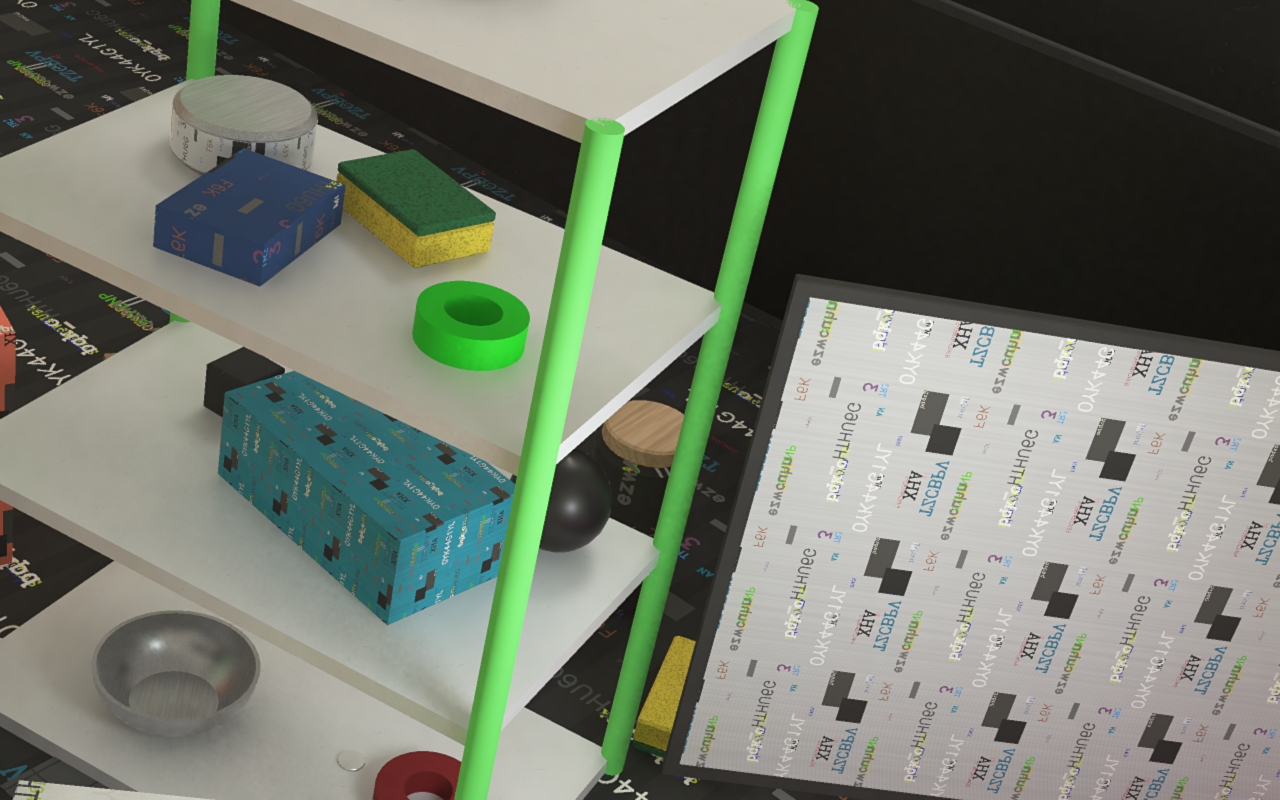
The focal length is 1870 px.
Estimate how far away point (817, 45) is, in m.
1.517
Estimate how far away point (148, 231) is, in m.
1.035
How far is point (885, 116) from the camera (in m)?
1.506
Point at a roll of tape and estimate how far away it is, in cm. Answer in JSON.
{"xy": [470, 325], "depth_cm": 98.0}
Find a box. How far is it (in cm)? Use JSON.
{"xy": [365, 493], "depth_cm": 107.6}
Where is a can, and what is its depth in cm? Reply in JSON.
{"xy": [241, 122], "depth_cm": 109.1}
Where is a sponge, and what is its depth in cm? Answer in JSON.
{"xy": [415, 208], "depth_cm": 106.0}
